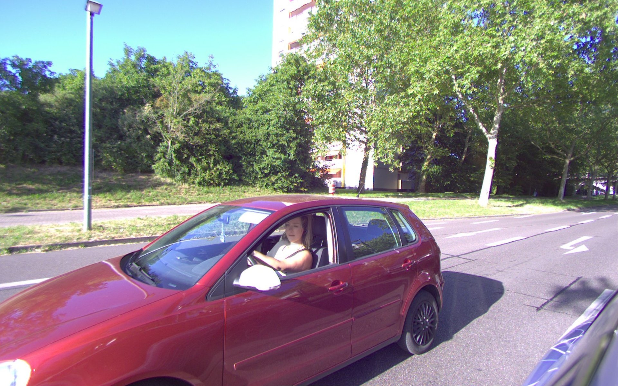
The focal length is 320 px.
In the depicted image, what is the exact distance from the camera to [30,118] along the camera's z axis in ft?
56.7

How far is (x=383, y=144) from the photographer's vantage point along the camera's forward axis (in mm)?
21952

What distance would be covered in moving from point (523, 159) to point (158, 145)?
5082 centimetres

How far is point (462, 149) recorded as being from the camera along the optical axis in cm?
4217

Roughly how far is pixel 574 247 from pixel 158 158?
65.1 feet

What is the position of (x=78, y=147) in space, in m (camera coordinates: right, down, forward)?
(-13.04, -2.32, 18.42)

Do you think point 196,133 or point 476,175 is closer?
point 196,133

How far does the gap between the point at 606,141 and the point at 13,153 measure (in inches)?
2401

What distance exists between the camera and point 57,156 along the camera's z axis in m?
17.4

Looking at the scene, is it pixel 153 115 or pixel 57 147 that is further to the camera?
pixel 153 115

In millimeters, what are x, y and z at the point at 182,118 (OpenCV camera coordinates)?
(-8402, -4693, 22020)

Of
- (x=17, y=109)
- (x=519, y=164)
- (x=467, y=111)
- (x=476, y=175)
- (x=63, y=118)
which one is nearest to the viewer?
(x=17, y=109)

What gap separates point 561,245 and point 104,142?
2176 cm

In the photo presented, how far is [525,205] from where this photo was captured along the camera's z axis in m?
25.7

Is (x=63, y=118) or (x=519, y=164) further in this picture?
(x=519, y=164)

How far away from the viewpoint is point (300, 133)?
23982mm

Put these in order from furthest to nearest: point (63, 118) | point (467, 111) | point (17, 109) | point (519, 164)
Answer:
1. point (519, 164)
2. point (467, 111)
3. point (63, 118)
4. point (17, 109)

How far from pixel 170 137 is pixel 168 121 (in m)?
1.17

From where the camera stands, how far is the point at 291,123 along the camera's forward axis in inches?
914

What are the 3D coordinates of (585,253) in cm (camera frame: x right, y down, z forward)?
(696, 153, 791)

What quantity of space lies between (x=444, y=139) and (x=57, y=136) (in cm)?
3780

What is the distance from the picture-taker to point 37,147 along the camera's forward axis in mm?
17378

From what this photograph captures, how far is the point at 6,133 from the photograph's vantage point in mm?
16095
